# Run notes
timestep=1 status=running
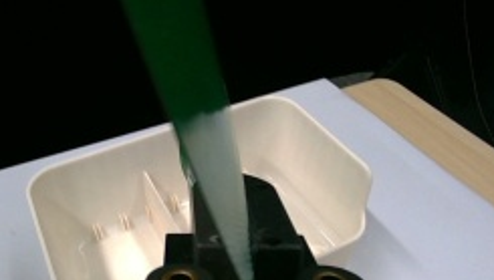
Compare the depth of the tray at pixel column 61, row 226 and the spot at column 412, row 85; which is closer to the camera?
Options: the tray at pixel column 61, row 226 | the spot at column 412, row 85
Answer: the tray at pixel column 61, row 226
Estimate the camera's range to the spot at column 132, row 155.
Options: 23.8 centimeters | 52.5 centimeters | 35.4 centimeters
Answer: 35.4 centimeters
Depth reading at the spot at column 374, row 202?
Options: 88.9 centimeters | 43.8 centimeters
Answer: 43.8 centimeters
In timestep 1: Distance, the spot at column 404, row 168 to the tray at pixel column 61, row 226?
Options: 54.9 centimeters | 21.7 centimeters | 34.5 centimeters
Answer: 34.5 centimeters
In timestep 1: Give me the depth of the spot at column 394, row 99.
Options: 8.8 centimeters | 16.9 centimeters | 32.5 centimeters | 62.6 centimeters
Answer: 62.6 centimeters
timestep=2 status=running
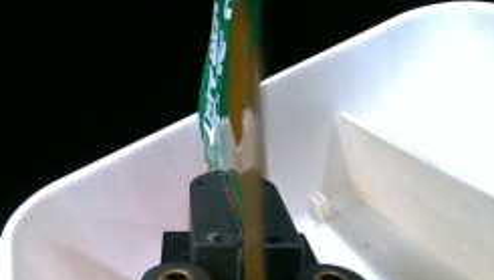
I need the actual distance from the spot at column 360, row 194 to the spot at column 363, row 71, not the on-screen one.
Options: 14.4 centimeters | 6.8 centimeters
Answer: 6.8 centimeters
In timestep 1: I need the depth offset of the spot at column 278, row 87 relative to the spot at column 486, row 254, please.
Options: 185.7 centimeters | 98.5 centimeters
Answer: 98.5 centimeters
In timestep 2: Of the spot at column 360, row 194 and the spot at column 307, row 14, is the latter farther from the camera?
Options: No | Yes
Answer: Yes
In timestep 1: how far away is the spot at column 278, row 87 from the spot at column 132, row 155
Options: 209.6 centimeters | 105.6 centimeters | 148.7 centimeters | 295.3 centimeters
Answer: 105.6 centimeters
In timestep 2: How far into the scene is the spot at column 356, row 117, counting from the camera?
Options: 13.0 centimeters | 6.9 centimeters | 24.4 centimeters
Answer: 24.4 centimeters
